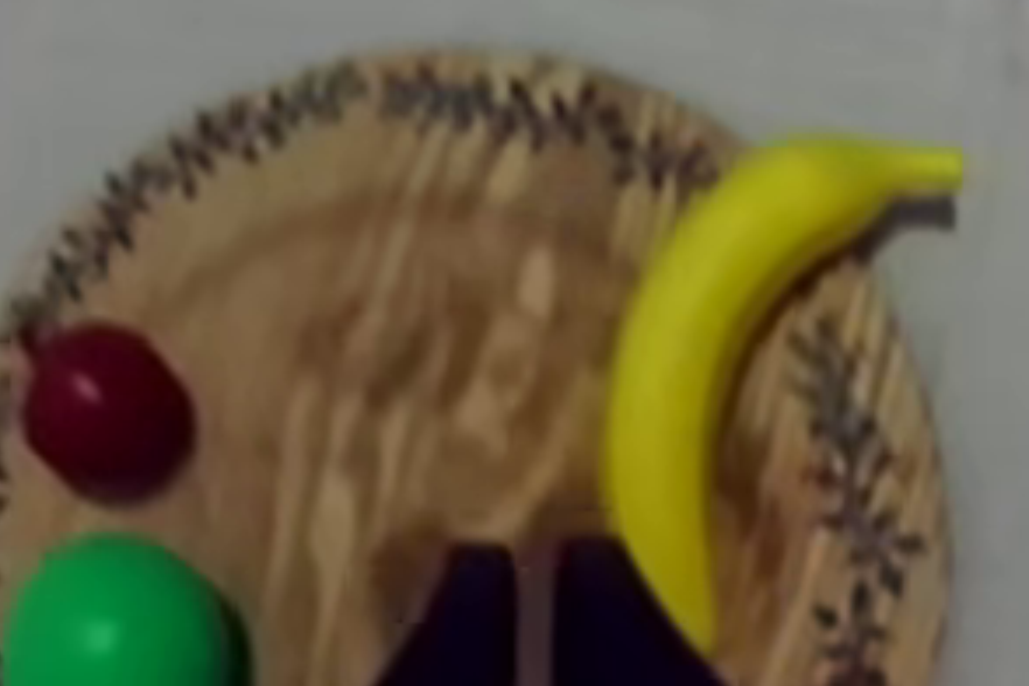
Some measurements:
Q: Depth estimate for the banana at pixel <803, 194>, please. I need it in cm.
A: Its depth is about 36.1 cm.
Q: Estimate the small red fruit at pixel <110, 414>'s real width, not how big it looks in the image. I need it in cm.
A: Around 5.9 cm across.
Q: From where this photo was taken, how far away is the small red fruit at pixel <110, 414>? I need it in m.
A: Somewhere near 0.400 m.
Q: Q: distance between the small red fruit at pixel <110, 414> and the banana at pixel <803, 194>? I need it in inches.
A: About 8.4 in, straight-line.
